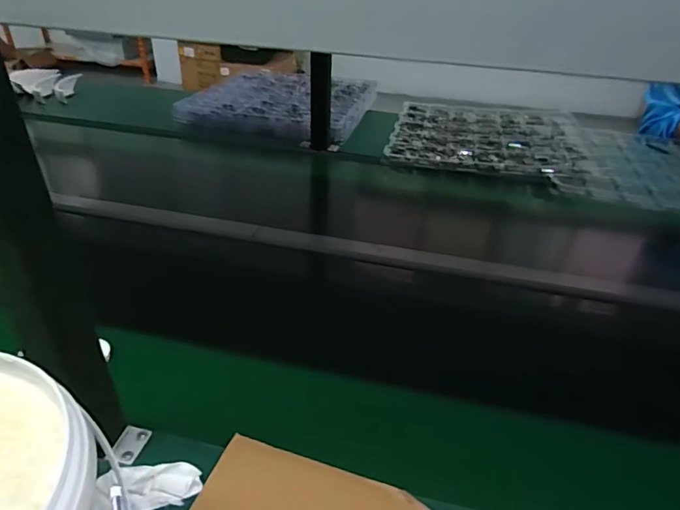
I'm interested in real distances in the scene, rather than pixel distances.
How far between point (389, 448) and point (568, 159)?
93.8cm

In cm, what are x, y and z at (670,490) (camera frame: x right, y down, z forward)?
(74.0, 52.7, 104.9)

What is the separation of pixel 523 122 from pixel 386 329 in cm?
76.9

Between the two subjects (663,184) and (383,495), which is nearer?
(383,495)

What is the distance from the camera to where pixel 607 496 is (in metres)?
1.125

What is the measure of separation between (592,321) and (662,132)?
25.85 inches

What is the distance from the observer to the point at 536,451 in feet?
3.943

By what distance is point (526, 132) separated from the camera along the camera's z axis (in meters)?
1.331

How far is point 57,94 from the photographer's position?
1541 millimetres

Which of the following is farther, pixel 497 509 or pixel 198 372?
pixel 497 509

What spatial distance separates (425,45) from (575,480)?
122.9 cm

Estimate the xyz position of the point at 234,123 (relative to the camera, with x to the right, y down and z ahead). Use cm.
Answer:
(-30.0, -37.4, 133.5)

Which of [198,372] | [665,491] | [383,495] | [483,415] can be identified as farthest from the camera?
[483,415]

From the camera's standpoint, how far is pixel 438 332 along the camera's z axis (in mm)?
1454

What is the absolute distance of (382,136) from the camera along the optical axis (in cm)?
129.3

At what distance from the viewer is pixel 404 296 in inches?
60.05

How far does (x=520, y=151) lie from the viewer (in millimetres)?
1200

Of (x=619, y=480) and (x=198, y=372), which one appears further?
(x=619, y=480)

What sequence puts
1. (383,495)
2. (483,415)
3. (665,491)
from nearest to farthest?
(383,495) → (665,491) → (483,415)

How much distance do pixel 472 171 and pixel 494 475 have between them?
0.797m

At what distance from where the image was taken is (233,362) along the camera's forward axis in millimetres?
658

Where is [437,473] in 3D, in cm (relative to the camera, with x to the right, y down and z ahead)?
(28.0, 62.7, 134.6)

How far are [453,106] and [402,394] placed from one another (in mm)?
944
